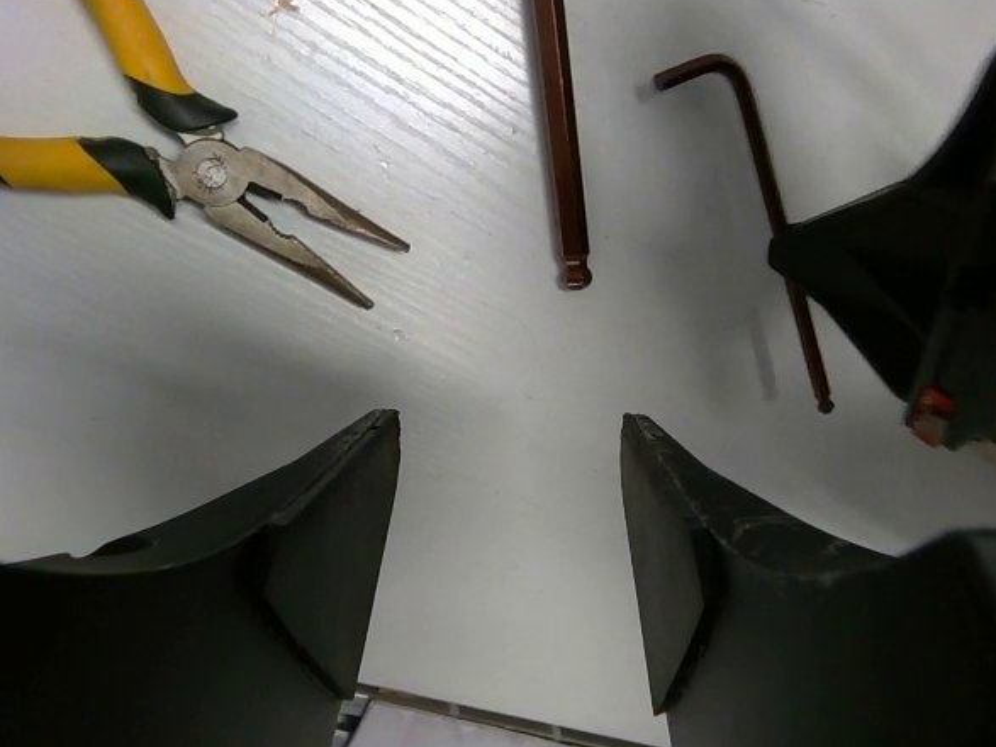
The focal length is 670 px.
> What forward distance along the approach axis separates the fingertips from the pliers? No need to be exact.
3 in.
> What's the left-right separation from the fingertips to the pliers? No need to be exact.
Left: 3 in.
